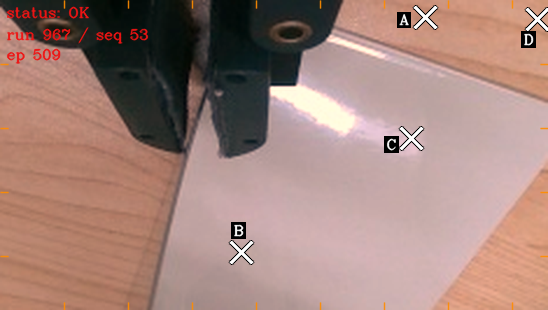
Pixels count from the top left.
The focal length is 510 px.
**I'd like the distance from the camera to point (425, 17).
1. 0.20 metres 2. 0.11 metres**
2. 0.11 metres

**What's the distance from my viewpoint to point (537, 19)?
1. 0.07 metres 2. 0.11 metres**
2. 0.11 metres

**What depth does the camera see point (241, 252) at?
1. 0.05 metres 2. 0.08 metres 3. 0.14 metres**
3. 0.14 metres

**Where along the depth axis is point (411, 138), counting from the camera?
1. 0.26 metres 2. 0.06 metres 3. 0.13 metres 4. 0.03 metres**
3. 0.13 metres

